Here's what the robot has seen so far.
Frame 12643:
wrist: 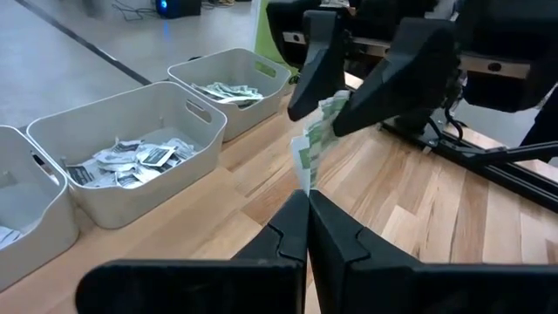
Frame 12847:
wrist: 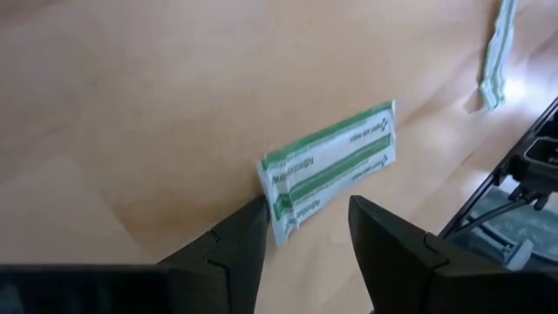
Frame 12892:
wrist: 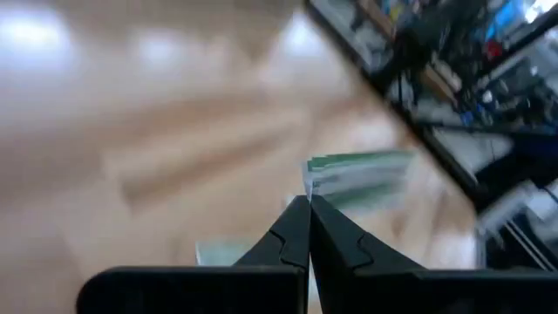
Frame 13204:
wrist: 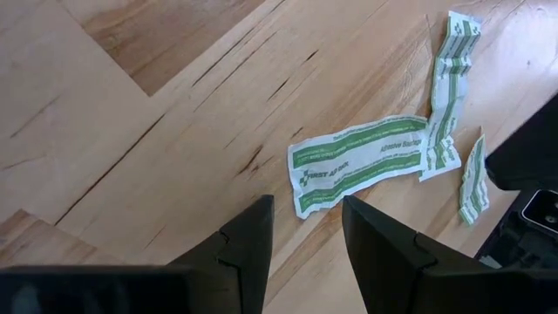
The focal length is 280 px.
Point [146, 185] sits 7.8 centimeters from the camera.
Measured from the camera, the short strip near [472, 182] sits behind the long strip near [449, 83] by 5.8 centimeters.
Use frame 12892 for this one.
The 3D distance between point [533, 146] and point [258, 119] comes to 57.6 centimeters.
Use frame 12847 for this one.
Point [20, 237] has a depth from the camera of 6.1 centimeters.
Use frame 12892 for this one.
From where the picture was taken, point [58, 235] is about 15.6 centimeters away.
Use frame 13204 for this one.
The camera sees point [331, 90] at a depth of 9.9 centimeters.
